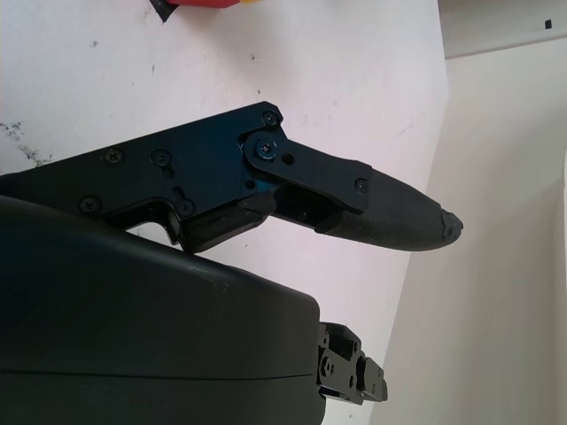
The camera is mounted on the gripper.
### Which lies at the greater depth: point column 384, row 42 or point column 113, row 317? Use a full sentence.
Given point column 384, row 42 and point column 113, row 317, the farther one from the lens is point column 384, row 42.

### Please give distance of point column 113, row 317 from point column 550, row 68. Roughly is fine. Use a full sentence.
The straight-line distance between point column 113, row 317 and point column 550, row 68 is 1.46 m.

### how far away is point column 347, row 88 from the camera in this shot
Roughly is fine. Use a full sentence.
Looking through the camera, point column 347, row 88 is about 0.42 m away.

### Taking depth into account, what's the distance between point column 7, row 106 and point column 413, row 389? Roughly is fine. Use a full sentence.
Point column 413, row 389 lies at a distance from point column 7, row 106 of about 0.69 m.

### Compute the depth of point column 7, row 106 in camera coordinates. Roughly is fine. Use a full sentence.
From where the picture was taken, point column 7, row 106 is about 0.14 m away.

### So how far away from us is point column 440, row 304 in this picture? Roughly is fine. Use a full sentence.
From the lens, point column 440, row 304 is about 0.70 m away.

